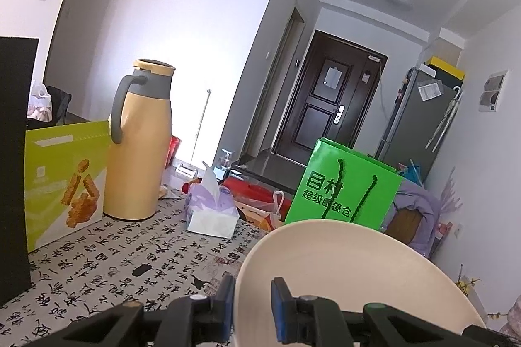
Prompt: If your eyes travel down the frame, which of the yellow thermos or the tissue pack is the final one they meet?
(a) the yellow thermos
(b) the tissue pack
Response: (b) the tissue pack

Prompt: Which half of the photo could you skip when looking for the part of the yellow-green box at column 64, row 177, left or right?
(a) right
(b) left
Response: (a) right

